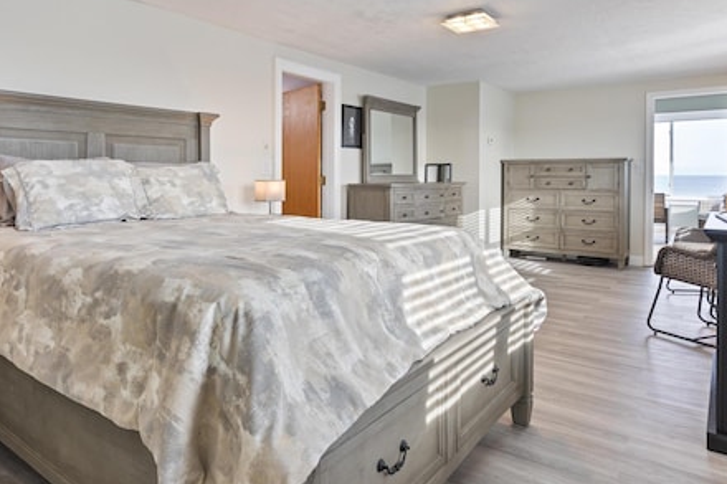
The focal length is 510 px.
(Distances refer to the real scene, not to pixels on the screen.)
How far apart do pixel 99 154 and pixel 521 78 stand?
517cm

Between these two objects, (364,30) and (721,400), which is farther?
(364,30)

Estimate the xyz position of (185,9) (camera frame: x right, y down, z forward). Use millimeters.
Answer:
(-1276, -1674, 3425)

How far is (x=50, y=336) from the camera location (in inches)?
61.2

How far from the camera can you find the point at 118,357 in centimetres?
135

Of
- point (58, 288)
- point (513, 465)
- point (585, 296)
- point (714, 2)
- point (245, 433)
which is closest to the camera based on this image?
point (245, 433)

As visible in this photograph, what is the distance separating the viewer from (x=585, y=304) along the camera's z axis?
4754mm

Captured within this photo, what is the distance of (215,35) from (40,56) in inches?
55.6

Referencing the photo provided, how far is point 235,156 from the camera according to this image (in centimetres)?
408

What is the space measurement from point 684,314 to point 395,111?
3.49m

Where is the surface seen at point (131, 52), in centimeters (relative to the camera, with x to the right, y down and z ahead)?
(-159, -130, 324)

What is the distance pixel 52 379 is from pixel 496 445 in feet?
5.77

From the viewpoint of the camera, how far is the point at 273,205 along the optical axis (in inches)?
171

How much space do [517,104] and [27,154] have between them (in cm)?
661

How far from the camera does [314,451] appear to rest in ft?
3.71

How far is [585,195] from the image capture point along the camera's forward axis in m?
6.79

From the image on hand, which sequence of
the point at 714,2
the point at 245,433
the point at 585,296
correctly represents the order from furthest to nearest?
the point at 585,296
the point at 714,2
the point at 245,433

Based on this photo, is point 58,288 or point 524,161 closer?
point 58,288

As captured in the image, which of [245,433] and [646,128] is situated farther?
[646,128]

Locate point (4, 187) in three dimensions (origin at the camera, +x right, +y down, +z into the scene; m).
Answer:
(-1.85, -0.28, 2.41)

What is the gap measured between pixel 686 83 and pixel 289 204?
5.02m

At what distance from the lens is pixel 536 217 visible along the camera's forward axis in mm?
7132

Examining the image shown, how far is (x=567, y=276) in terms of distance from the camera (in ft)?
19.9
